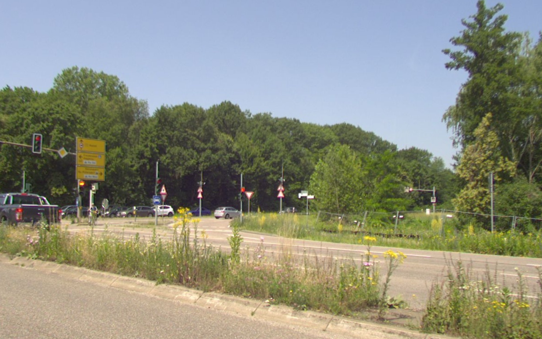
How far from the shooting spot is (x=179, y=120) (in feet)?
257

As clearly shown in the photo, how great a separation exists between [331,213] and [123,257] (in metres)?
34.8

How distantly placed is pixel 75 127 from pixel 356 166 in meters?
42.5

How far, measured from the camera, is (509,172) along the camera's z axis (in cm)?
5357

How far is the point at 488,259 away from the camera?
54.3 ft

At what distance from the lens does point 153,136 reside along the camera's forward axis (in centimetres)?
7285

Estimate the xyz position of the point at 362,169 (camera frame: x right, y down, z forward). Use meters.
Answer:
(8.73, 0.07, 44.99)

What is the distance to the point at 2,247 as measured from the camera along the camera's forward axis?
34.4 feet

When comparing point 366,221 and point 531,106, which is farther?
point 531,106

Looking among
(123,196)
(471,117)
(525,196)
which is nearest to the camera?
(525,196)

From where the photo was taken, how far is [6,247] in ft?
34.6

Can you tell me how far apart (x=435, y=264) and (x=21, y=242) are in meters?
11.6

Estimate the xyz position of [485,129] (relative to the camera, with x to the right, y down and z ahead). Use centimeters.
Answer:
(1942, -346, 4391)

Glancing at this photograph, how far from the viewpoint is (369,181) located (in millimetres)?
47107

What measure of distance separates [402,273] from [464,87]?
1586 inches

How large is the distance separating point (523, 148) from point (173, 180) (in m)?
49.2

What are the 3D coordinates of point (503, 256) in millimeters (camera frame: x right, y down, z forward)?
(9006, 3331, 18587)

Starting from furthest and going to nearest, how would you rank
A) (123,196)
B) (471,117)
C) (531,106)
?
(123,196) > (471,117) > (531,106)

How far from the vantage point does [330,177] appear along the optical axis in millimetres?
40579

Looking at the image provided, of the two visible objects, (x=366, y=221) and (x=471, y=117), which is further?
(x=471, y=117)

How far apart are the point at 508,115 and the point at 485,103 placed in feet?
7.86

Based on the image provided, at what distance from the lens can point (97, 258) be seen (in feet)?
27.1
